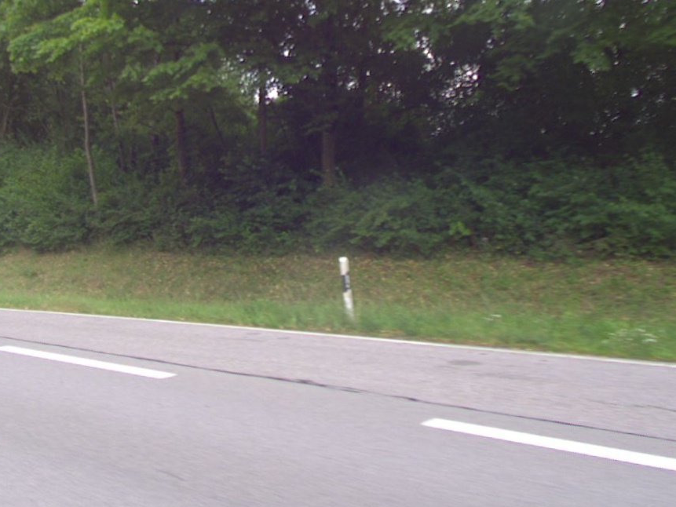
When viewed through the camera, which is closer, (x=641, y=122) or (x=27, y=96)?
(x=641, y=122)

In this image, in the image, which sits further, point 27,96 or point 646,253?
point 27,96

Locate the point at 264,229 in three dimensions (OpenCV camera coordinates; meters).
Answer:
(-1.70, -0.54, 17.78)

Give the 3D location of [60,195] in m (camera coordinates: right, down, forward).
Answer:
(-7.58, -1.52, 20.68)

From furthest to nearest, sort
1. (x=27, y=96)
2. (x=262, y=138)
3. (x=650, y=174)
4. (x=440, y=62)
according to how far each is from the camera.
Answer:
(x=27, y=96)
(x=262, y=138)
(x=440, y=62)
(x=650, y=174)

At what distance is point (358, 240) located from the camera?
1661cm

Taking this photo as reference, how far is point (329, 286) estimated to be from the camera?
15897 millimetres

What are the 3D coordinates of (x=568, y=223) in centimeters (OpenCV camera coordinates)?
(414, -54, 1483)

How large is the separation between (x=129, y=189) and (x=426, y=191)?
28.6 ft

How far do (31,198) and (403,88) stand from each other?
11.3 metres

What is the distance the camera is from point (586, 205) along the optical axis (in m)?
14.9

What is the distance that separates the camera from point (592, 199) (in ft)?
48.3

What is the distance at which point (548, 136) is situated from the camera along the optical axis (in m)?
17.1

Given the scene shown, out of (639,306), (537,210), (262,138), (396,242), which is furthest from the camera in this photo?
(262,138)

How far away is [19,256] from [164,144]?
603cm

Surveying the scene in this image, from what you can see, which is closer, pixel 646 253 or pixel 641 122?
pixel 646 253

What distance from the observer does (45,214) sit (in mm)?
21280

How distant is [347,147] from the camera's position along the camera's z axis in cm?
2137

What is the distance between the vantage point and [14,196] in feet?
71.2

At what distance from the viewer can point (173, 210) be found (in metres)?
20.0

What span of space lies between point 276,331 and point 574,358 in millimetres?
3999

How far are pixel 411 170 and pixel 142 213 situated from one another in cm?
693

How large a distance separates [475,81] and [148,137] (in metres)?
10.5
